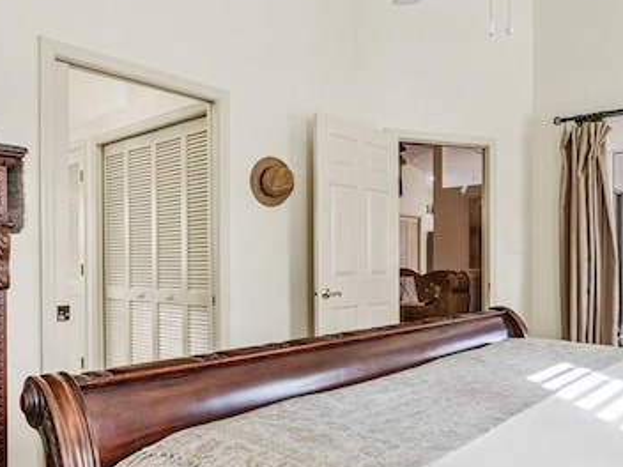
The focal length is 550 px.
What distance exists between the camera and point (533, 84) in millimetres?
4052

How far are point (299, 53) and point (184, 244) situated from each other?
143cm

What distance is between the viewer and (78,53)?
2.81 meters

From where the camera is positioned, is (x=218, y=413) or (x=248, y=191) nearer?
(x=218, y=413)

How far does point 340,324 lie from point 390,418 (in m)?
2.30

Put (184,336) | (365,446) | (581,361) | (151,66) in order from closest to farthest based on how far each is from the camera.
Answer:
(365,446) → (581,361) → (151,66) → (184,336)

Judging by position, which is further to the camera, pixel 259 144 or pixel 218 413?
pixel 259 144

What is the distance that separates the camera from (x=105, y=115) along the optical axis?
4.44 metres

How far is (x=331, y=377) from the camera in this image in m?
1.59

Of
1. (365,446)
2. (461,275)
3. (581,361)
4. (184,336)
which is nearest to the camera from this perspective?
(365,446)

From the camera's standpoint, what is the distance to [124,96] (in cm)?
426

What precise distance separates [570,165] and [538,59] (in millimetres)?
900

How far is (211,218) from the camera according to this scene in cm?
332

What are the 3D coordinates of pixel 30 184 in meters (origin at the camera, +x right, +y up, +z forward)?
(-1.19, 0.20, 2.64)

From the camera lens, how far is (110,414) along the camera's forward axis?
1.20 m

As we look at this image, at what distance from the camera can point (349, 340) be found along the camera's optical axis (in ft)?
5.72

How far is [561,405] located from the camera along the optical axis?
125 centimetres

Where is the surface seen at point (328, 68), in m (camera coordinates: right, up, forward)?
(0.13, 1.11, 3.82)

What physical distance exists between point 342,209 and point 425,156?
4728 millimetres

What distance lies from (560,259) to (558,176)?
2.05ft

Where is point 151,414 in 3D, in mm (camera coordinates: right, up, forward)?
(-338, -394, 1241)

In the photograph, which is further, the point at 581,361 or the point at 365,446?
the point at 581,361

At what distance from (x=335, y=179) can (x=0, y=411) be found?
7.15ft
